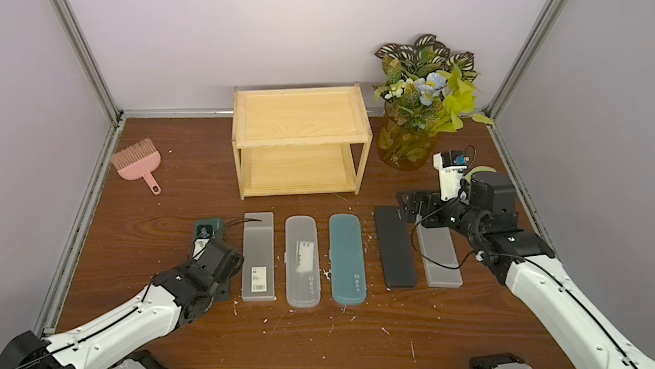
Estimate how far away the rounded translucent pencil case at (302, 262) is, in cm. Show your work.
Physical size ≈ 21.8 cm
Edge pixels: (302, 216), (302, 309)
Size in the image = 309 − 216 = 93 px
Focal length ≈ 400 px
Distance from the camera = focal length × physical size / size in the image = 400 × 21.8 / 93 = 93.8 cm
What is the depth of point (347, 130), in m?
0.906
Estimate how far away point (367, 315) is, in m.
0.854
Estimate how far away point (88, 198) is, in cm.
110.9
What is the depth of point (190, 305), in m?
0.612
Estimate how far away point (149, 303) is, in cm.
56.6
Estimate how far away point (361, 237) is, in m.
0.958
